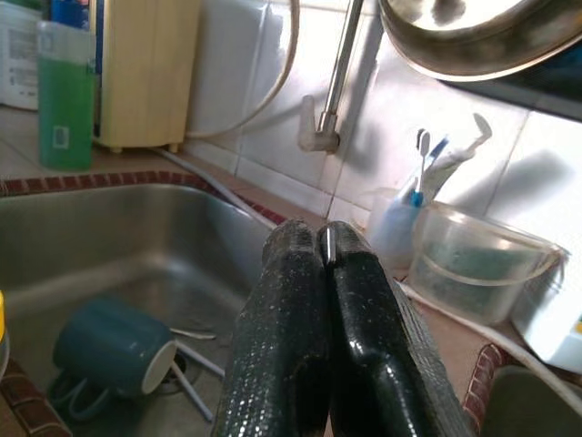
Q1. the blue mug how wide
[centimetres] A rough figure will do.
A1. 11 centimetres

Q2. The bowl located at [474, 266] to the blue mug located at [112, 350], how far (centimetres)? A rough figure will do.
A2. 36 centimetres

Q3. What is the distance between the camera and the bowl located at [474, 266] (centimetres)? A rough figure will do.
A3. 34 centimetres

